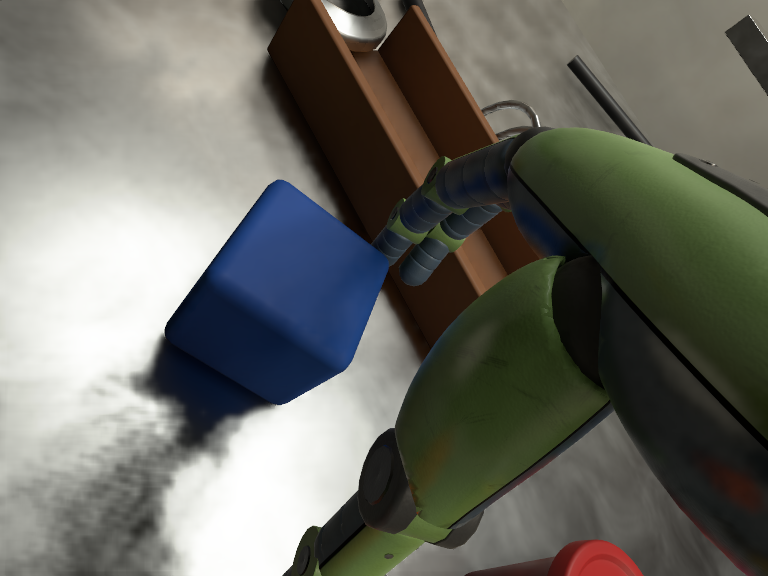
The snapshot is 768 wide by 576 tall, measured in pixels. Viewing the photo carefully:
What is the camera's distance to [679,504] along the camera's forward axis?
0.206 feet

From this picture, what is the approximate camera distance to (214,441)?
0.651ft

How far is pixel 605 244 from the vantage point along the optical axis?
7.7 cm

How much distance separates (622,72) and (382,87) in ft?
7.646

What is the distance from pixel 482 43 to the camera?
20.17 inches

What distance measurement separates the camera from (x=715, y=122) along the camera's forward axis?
2081mm

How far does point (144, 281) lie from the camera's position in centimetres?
20.9

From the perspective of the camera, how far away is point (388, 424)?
250 millimetres

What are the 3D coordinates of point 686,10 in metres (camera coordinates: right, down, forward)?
(1.225, -1.124, 2.046)

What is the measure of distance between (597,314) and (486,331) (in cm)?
1.8

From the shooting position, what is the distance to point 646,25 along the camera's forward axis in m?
2.151

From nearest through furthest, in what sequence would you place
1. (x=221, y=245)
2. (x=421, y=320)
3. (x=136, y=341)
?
(x=136, y=341), (x=221, y=245), (x=421, y=320)

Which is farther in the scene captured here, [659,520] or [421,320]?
[659,520]

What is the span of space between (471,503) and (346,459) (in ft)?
0.467

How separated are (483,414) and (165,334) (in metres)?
0.154

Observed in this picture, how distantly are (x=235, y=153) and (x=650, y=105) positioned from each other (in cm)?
243.3

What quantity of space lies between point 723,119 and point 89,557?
252.8 cm

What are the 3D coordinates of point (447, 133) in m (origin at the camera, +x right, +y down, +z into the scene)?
(0.044, -0.108, 0.353)

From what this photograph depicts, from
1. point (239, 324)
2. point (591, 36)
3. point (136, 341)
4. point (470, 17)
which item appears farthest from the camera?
point (591, 36)

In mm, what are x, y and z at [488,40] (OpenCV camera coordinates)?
(109, -257, 525)

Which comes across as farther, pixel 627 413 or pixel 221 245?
pixel 221 245

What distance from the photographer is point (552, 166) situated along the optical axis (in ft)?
0.327

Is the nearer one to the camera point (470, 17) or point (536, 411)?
point (536, 411)
